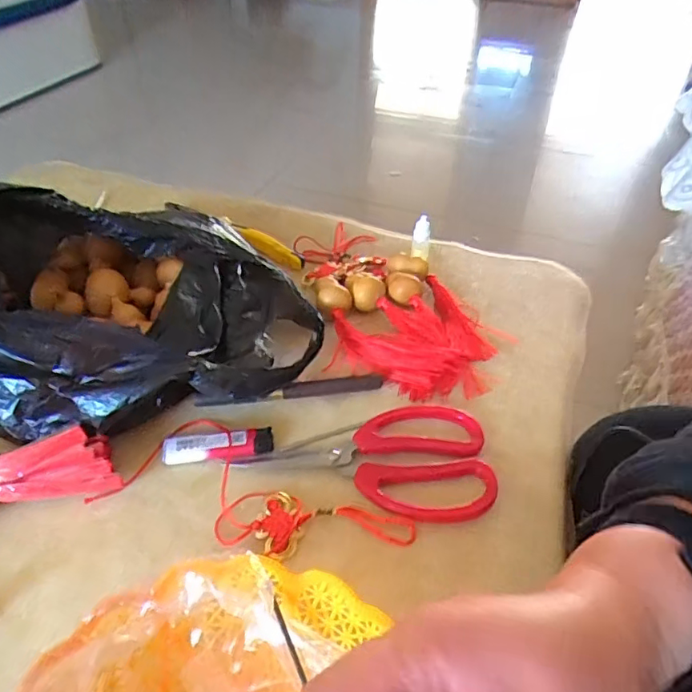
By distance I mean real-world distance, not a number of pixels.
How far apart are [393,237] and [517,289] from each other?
6.20 inches

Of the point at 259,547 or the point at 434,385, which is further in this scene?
the point at 434,385

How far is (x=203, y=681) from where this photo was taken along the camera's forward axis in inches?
11.65

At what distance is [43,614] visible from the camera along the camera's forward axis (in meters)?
0.334

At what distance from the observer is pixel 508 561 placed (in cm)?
36.8

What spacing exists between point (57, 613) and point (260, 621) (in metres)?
0.137

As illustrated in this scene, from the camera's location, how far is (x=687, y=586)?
0.214 m

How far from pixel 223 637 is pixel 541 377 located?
1.086 ft

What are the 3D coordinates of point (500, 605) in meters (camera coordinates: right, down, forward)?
(0.056, 0.095, 0.205)

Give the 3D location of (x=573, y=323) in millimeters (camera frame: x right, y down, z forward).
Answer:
(221, -22, 542)

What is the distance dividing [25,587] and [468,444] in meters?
0.313

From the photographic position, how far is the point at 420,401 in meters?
0.461

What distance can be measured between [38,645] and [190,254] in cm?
30.6

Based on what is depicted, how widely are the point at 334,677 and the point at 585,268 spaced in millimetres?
1637

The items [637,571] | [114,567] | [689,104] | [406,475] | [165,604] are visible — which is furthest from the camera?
[689,104]

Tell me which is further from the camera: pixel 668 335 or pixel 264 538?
pixel 668 335

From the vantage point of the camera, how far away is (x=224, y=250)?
0.514m

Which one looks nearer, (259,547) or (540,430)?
(259,547)

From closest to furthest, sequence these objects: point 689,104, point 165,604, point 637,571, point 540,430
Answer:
point 637,571 → point 165,604 → point 540,430 → point 689,104

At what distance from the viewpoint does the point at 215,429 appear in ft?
1.424

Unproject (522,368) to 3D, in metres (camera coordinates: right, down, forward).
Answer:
(0.158, 0.020, 0.501)

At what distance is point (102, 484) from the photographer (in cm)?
38.6

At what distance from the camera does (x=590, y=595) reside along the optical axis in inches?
8.30
